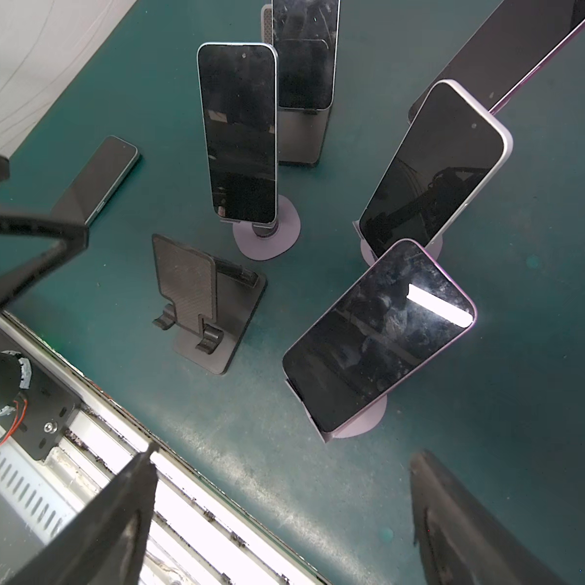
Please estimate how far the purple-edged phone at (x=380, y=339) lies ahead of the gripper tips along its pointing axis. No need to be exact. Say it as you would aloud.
thirteen centimetres
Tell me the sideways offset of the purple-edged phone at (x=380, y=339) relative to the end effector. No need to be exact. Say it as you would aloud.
seven centimetres right
